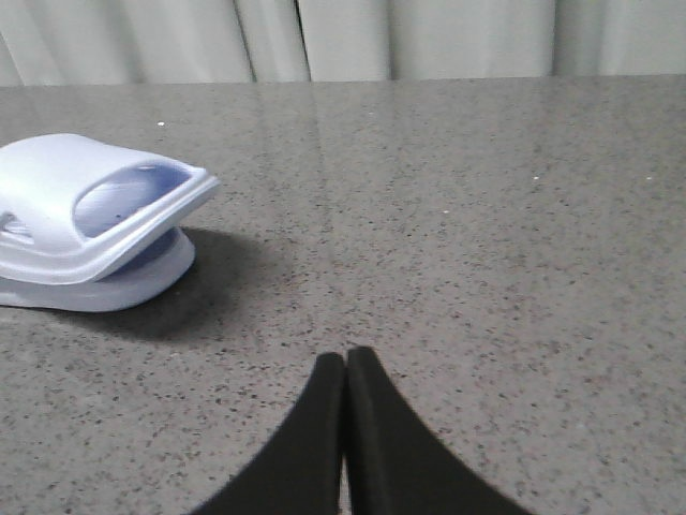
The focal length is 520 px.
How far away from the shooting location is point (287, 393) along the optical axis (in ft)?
0.831

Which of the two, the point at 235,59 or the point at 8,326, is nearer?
the point at 8,326

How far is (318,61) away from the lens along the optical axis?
60.2cm

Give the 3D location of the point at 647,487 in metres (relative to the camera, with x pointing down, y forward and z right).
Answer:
(0.090, 0.198, 0.113)

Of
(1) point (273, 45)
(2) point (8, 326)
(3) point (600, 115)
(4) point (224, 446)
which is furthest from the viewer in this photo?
(1) point (273, 45)

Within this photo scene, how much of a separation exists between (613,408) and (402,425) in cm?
18.4

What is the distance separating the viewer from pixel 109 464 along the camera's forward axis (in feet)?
0.768

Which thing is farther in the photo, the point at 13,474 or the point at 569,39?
the point at 569,39

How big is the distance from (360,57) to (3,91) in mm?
519

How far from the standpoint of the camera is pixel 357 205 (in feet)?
1.260

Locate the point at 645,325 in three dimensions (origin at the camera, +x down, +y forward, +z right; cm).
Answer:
(3.9, 26.1, 14.7)

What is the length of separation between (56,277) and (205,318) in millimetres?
79

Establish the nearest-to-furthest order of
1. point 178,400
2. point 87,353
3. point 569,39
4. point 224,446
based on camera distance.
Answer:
point 224,446 → point 178,400 → point 87,353 → point 569,39

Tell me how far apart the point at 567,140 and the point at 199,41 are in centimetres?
44.4

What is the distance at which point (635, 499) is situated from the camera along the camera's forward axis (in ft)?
0.640

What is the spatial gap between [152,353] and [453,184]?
237mm

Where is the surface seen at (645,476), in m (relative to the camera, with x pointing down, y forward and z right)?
(0.088, 0.201, 0.114)

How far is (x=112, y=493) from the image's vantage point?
223 mm

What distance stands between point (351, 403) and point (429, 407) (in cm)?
15.8

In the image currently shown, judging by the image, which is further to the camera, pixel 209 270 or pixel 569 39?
pixel 569 39

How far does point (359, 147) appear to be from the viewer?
46.0cm

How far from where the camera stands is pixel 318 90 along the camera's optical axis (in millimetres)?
588

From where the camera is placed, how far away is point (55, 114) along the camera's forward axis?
2.074ft
